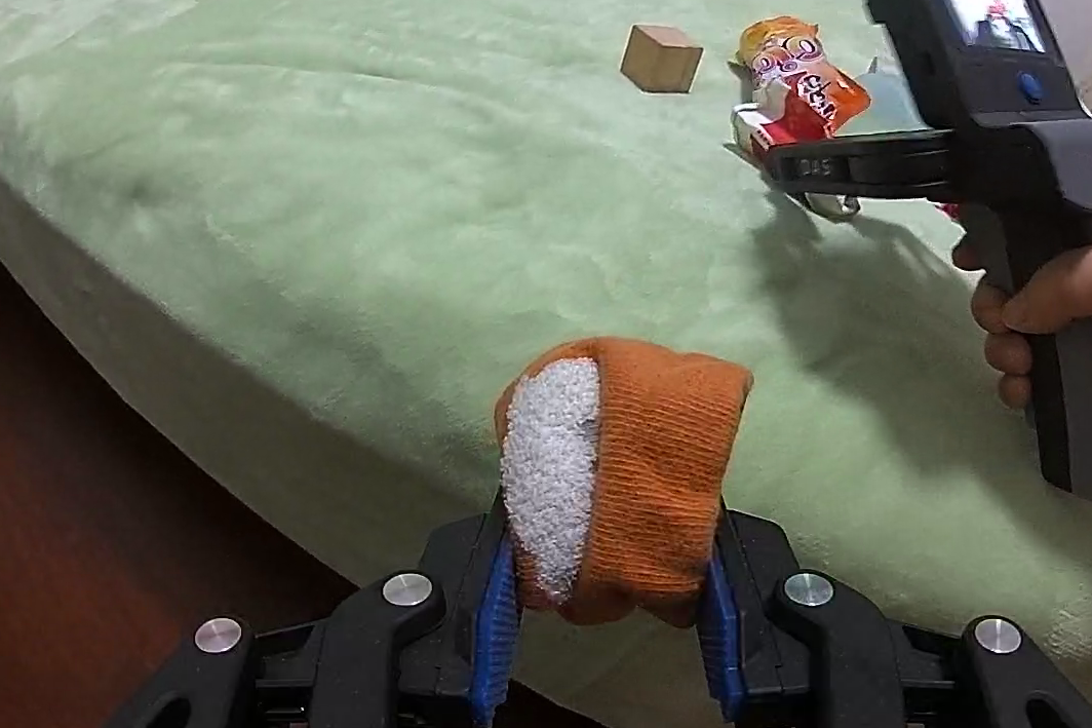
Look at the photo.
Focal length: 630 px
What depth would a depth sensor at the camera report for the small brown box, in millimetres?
367
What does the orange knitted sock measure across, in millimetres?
33
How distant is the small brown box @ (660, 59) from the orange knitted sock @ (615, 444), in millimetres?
333
